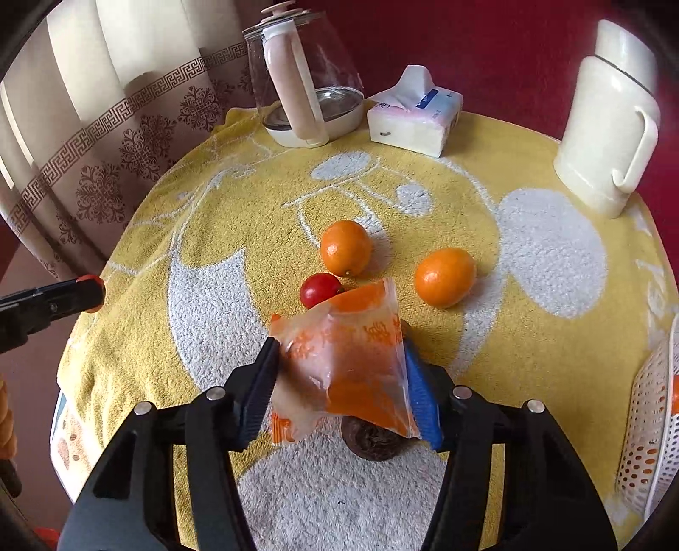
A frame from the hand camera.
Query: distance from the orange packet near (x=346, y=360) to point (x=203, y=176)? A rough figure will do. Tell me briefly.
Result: About 34cm, straight-line.
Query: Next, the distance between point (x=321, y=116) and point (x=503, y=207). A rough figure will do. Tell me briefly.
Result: Approximately 22cm.
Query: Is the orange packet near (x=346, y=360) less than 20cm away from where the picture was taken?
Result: yes
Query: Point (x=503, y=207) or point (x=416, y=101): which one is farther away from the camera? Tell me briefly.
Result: point (x=416, y=101)
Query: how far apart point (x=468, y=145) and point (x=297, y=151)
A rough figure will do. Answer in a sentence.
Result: They're about 22cm apart.
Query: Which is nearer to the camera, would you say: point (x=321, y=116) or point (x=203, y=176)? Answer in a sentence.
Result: It's point (x=321, y=116).
